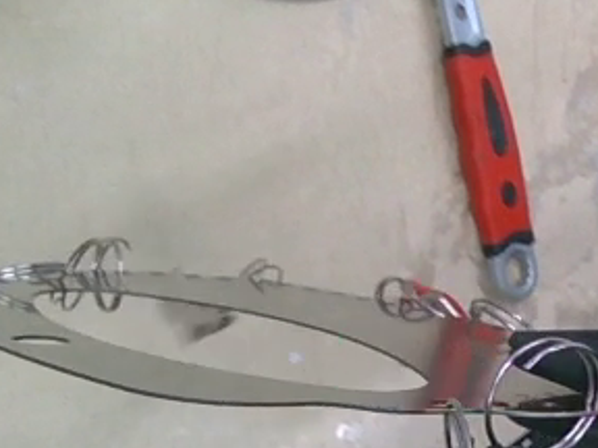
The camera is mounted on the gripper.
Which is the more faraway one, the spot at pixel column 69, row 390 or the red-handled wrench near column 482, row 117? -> the red-handled wrench near column 482, row 117
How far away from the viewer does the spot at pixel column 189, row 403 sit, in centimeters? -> 39.8 centimeters
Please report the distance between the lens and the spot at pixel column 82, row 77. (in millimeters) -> 395 millimeters
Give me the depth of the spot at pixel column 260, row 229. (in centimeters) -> 42.0 centimeters
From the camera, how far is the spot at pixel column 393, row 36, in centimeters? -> 46.0 centimeters
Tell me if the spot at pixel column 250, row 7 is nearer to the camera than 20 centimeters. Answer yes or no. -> no
